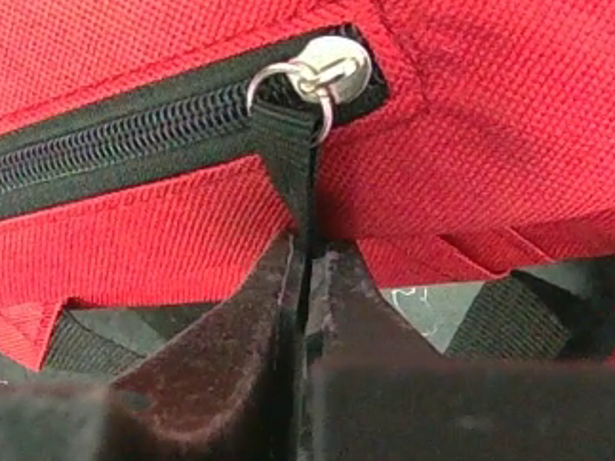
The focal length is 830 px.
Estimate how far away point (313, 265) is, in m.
0.12
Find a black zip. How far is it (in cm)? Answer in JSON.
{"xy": [164, 132], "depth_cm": 12.7}
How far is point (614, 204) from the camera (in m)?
0.12
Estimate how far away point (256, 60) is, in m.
0.12
